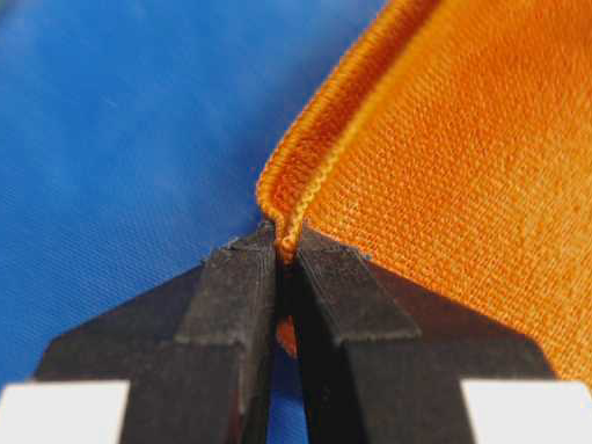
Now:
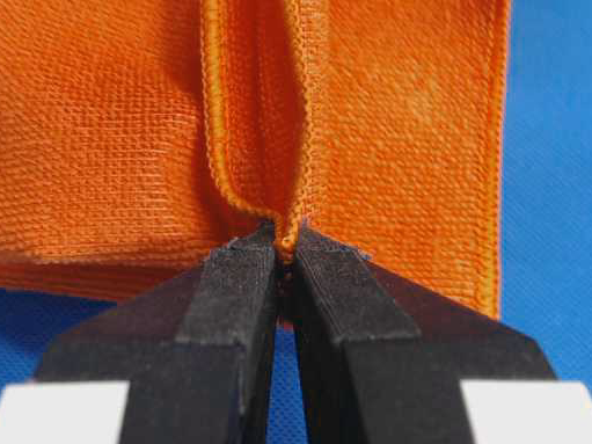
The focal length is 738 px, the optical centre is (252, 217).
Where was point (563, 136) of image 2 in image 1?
out of view
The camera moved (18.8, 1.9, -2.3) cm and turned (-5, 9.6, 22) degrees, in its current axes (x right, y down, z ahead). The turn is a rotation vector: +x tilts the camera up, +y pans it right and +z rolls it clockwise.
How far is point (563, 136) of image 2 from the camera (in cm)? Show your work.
Same point in image 1: out of view, so can't triangulate
Estimated depth ≈ 20.3 cm
